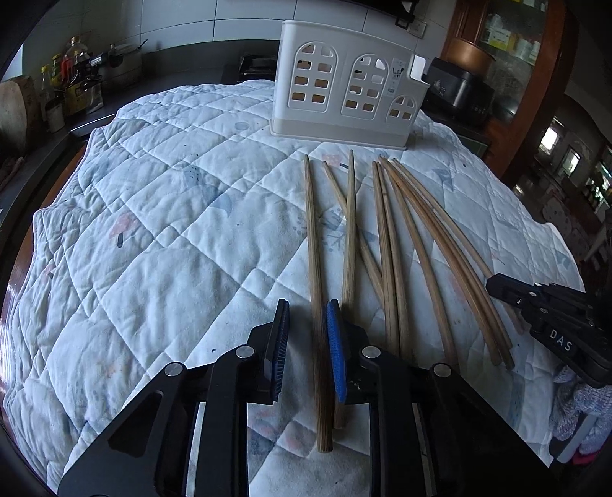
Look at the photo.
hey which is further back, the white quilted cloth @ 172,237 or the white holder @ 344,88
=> the white holder
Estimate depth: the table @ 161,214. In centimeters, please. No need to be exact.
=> about 16 cm
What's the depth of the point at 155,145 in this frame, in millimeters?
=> about 221 mm
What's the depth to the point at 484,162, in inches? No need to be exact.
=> about 34 in
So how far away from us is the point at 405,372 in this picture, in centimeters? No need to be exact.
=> about 6 cm
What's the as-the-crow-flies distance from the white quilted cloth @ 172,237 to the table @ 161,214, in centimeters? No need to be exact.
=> about 3 cm
